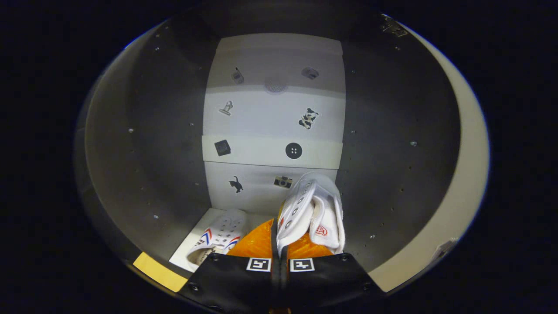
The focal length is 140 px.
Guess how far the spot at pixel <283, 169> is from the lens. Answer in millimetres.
roughly 325 millimetres

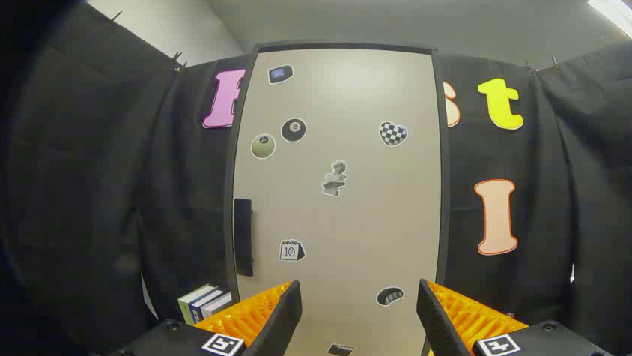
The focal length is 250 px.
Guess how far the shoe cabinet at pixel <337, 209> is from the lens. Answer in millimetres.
roughly 385 millimetres

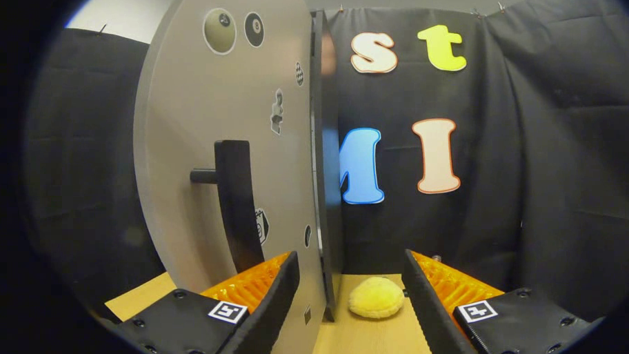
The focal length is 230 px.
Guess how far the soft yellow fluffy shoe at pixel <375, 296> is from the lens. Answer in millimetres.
roughly 570 millimetres

